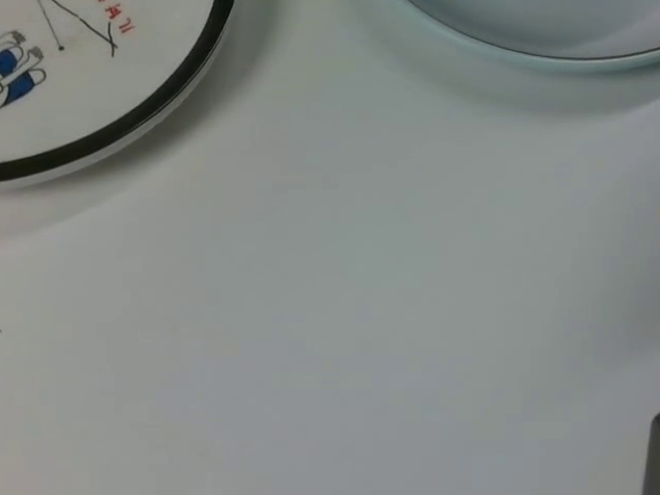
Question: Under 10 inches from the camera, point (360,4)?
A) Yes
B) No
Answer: B)

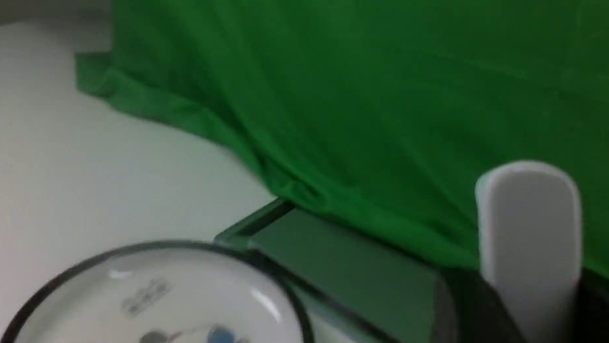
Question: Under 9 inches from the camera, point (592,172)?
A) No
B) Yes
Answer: A)

